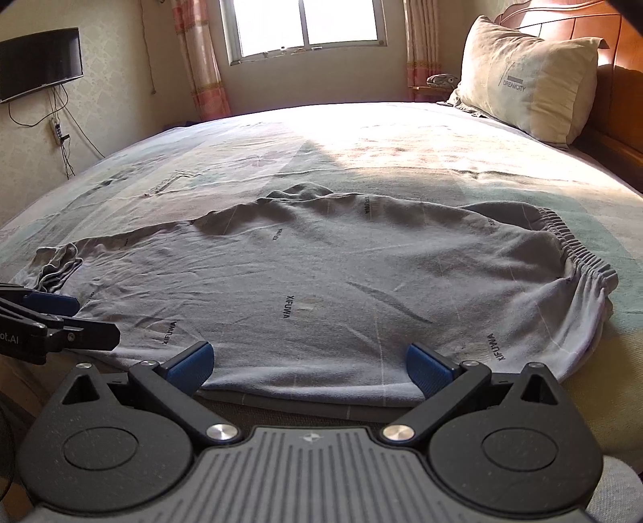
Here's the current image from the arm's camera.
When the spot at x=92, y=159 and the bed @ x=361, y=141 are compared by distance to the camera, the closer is the bed @ x=361, y=141.
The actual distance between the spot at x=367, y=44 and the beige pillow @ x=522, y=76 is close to 203.2 cm.
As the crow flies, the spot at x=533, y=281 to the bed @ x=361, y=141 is 44.9 cm.
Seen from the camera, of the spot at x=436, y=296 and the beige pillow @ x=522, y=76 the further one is the beige pillow @ x=522, y=76.
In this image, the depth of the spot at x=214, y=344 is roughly 16.8 cm.
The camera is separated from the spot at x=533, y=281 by 16.1 cm.
